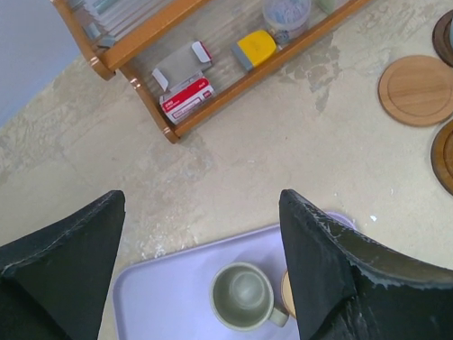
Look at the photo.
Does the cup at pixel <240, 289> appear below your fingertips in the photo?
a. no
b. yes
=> b
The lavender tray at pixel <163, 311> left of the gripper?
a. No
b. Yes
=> b
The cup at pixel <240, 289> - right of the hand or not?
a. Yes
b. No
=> a
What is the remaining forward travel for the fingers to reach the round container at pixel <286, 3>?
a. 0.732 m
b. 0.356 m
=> b
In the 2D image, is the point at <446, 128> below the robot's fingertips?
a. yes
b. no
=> b
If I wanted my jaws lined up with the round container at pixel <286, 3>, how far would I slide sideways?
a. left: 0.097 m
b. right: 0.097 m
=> b
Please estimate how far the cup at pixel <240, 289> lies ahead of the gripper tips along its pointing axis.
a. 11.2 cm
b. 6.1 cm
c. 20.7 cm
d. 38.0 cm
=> b
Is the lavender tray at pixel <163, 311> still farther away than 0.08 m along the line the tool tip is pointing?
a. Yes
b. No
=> b
